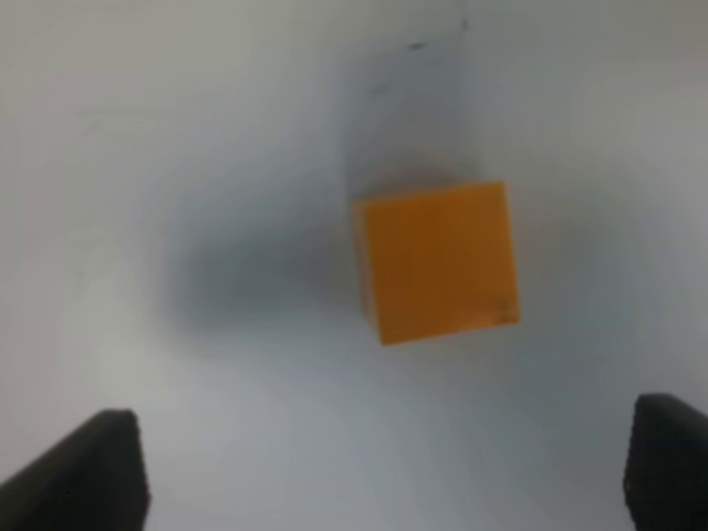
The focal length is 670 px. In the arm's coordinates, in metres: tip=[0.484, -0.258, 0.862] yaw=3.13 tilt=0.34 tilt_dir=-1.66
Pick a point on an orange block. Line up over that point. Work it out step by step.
Orange block: at (436, 253)
Spot straight below the gripper: (344, 338)
Offset right in the image ≈ 0.024 m
Offset up in the image ≈ 0.029 m
Image right, in the arm's axes = (cos(yaw), sin(yaw)) = (cos(3.13), sin(3.13)) = (-1.000, 0.012)
Image up, in the arm's axes = (-sin(yaw), cos(yaw)) = (-0.012, -1.000)
Move = offset right × image right + offset up × image up = 0.024 × (-1.000, 0.012) + 0.029 × (-0.012, -1.000) = (-0.024, -0.029) m
Target = tip + move = (0.484, -0.258) + (-0.024, -0.029) = (0.460, -0.287) m
Length of the move = √((-0.024)² + (-0.029)²) = 0.038 m
Already lined up (within 0.02 m)? 0.038 ≥ 0.02, so no
